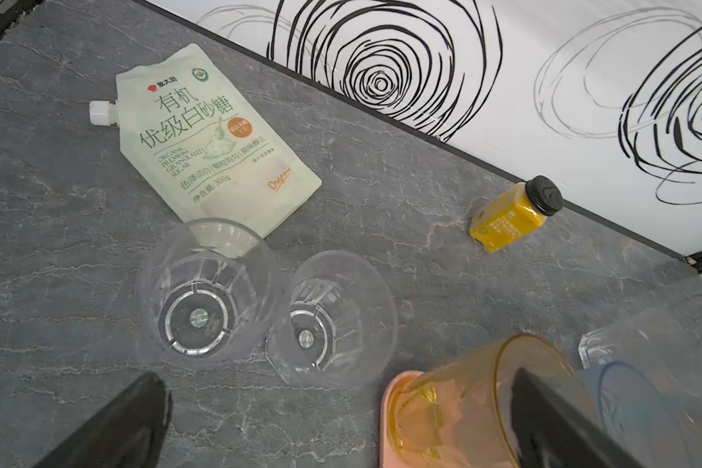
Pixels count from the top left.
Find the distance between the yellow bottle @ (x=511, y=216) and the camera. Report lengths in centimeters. 41.5cm
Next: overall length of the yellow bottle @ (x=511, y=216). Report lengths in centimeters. 10.7cm
